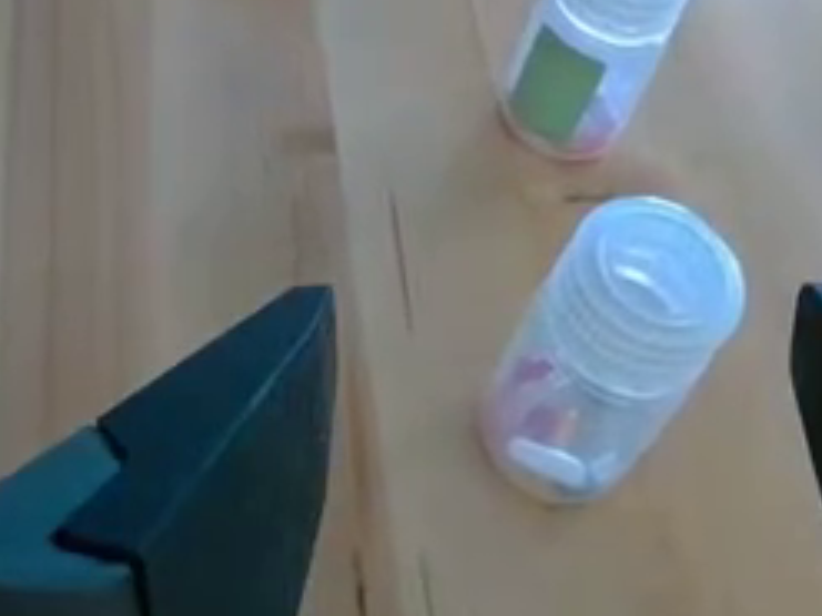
The real-world width of the white cap at pixel (647, 288) is close to 3.1 cm.
Straight-line distance, the white cap at pixel (647, 288) to the green label at pixel (557, 78): 9.6 cm.
The range from the camera to the green label is 27.3 cm.
